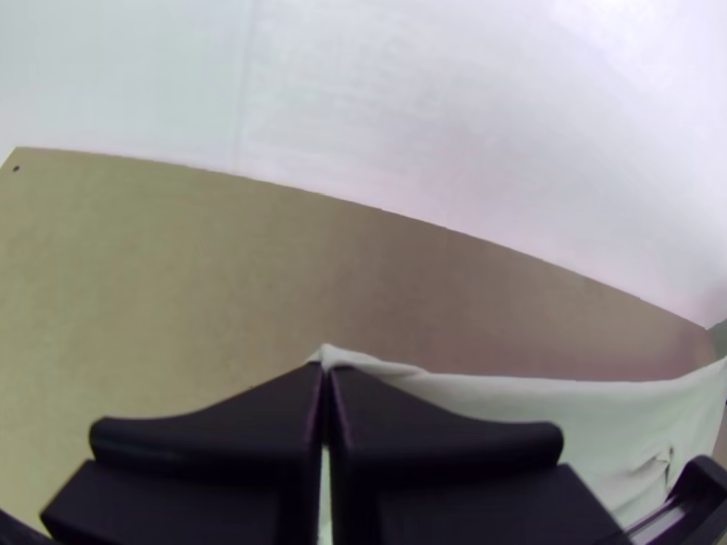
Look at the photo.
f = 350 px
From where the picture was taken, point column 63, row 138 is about 7.6 in away.
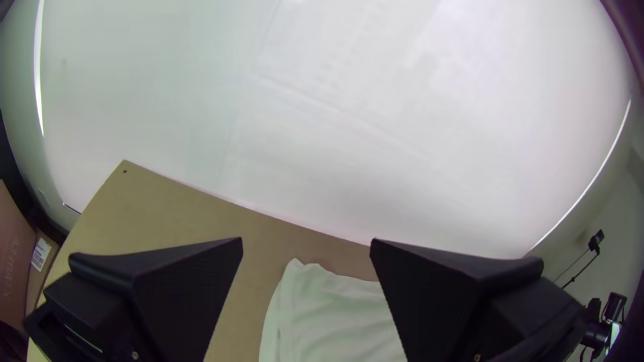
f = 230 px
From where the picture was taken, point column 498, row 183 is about 15.8 in away.
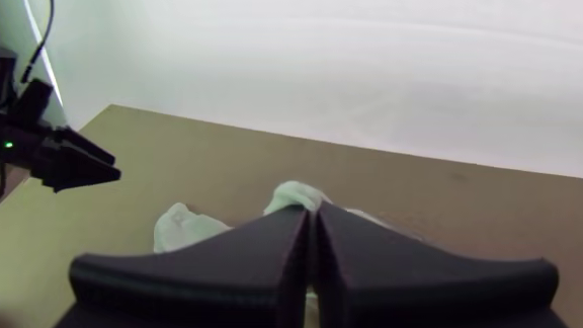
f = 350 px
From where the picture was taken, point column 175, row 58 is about 28.0 in away.
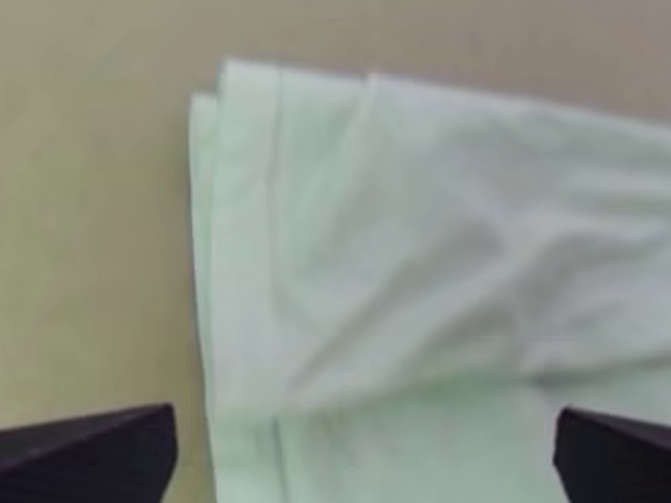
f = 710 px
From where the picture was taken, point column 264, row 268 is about 9.4 in away.
